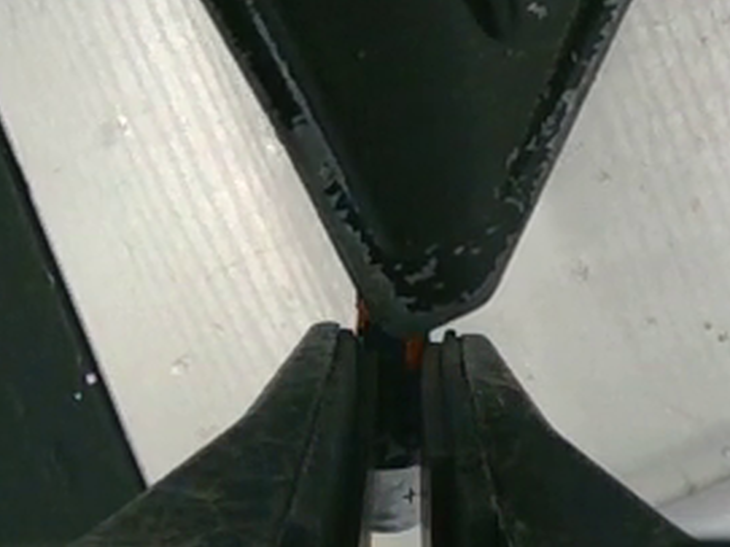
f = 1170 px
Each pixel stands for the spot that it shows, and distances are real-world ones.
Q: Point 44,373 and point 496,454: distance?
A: 18.7 cm
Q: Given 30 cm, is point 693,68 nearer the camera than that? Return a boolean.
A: true
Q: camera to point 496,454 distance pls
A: 10.1 cm
